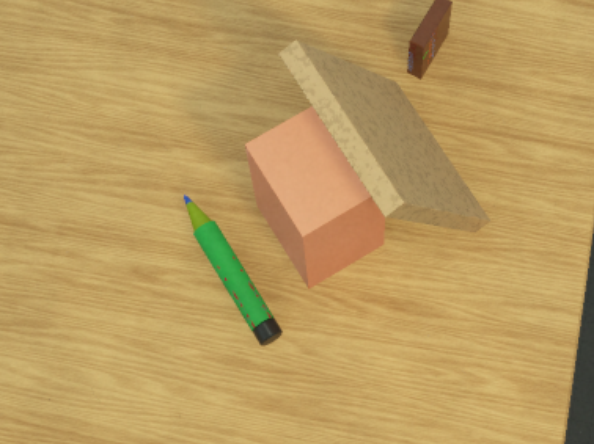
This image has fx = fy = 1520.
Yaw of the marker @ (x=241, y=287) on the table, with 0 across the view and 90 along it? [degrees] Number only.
59
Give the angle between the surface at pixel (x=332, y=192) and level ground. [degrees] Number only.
0
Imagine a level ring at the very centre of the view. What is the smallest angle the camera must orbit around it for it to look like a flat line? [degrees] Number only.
72
